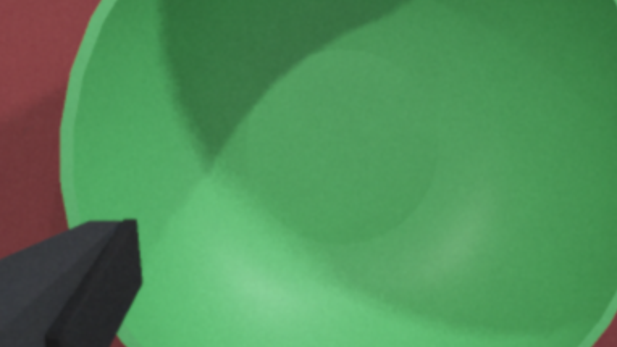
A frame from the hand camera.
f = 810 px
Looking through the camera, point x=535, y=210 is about 25.6 centimetres away.
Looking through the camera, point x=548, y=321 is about 23.7 centimetres away.
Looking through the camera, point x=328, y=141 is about 26.3 centimetres away.
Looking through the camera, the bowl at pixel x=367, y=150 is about 26.5 centimetres away.
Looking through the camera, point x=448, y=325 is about 25.4 centimetres away.
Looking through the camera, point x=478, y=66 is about 26.1 centimetres away.
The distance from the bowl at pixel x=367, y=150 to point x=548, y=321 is 7.8 centimetres.
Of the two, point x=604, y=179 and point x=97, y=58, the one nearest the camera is point x=97, y=58.
